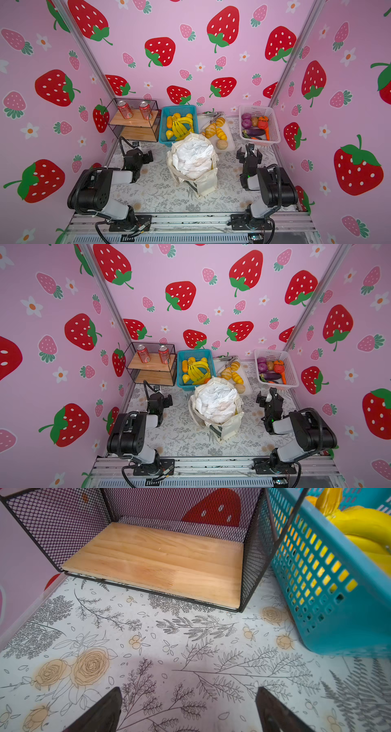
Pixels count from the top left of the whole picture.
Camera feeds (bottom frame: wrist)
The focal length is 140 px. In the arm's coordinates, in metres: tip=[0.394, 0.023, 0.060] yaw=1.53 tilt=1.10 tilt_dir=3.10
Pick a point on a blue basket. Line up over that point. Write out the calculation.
Blue basket: at (338, 619)
Going straight down, the gripper lands at: (189, 703)
Offset right in the picture ≈ 0.131 m
Offset up in the picture ≈ 0.052 m
Picture right, in the arm's axes = (cos(yaw), sin(yaw)) = (cos(1.53), sin(1.53)) = (0.041, 0.999)
Picture up, in the arm's axes = (-sin(yaw), cos(yaw)) = (-0.999, 0.041)
Move = offset right × picture right + offset up × picture up = 0.131 × (0.041, 0.999) + 0.052 × (-0.999, 0.041) = (-0.047, 0.133) m
New position = tip + move = (0.394, 0.023) + (-0.047, 0.133) = (0.347, 0.156) m
Length of the move = √((-0.047)² + 0.133²) = 0.141 m
Lined up before moving (within 0.02 m)? 0.141 ≥ 0.02, so no
